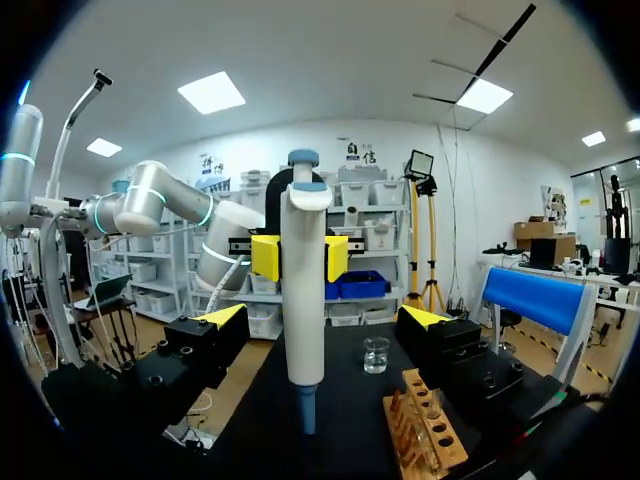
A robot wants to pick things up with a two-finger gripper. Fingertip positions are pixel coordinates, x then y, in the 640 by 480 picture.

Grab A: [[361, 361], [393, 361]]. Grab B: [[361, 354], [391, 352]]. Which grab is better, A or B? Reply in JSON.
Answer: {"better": "B", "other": "slips"}

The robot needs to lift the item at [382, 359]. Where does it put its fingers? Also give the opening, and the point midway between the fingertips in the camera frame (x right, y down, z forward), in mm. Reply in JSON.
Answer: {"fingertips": [[359, 351], [392, 352]], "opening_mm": 84, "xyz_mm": [130, 297, 462]}

